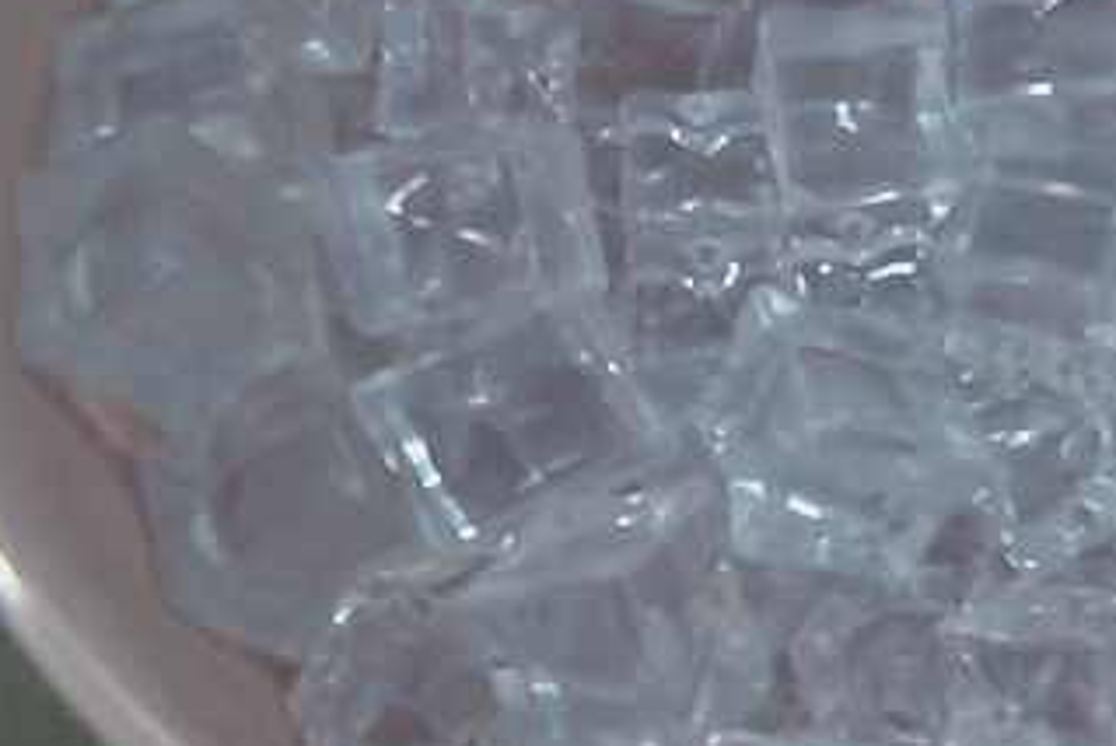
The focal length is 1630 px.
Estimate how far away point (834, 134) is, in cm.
19.7
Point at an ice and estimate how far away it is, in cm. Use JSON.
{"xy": [460, 215], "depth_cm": 18.4}
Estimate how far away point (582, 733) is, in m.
0.158
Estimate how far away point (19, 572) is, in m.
0.123
